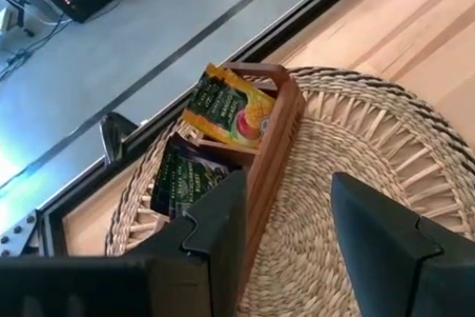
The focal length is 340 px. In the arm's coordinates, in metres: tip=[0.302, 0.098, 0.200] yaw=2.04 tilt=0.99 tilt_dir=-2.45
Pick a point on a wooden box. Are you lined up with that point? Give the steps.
Wooden box: pixel (267, 143)
Going straight down, the gripper lands at: (358, 290)
Gap right in the image ≈ -0.056 m
Gap up in the image ≈ 0.113 m
Image right, in the arm's axes = (cos(yaw), sin(yaw)) = (cos(2.04), sin(2.04)) = (-0.452, 0.892)
Image up, in the arm's axes = (-sin(yaw), cos(yaw)) = (-0.892, -0.452)
Move = gap right · image right + gap up · image up = -0.056 · (-0.452, 0.892) + 0.113 · (-0.892, -0.452) = (-0.075, -0.101) m
Target = tip + move = (0.302, 0.098) + (-0.075, -0.101) = (0.227, -0.003) m
Distance to move = √((-0.075)² + (-0.101)²) = 0.126 m
Lined up (within 0.02 m)? 0.126 ≥ 0.02, so no
